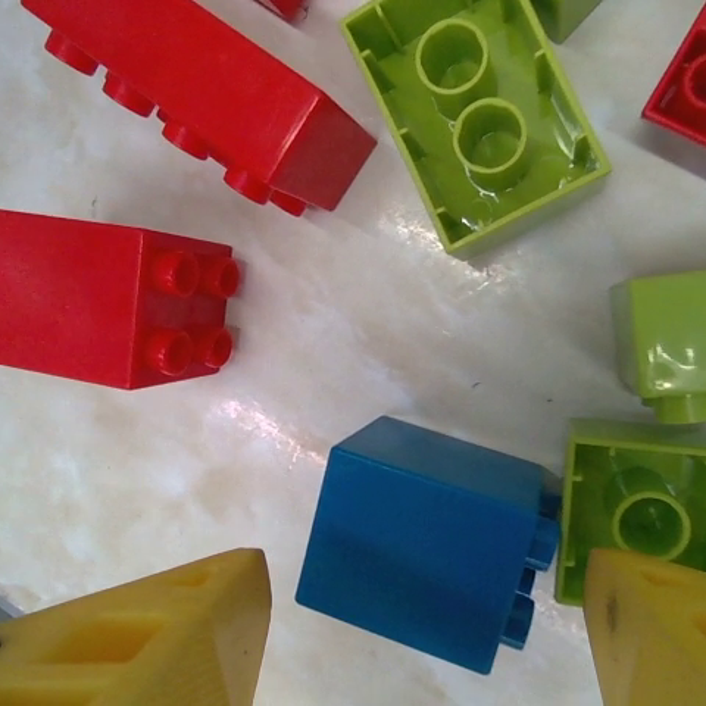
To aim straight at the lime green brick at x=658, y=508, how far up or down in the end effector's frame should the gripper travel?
up by 1 mm
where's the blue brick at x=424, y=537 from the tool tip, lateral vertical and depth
left by 1 mm, up by 0 mm, forward by 9 mm
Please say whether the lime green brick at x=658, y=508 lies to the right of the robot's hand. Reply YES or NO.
YES
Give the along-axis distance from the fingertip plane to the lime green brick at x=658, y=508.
15 mm
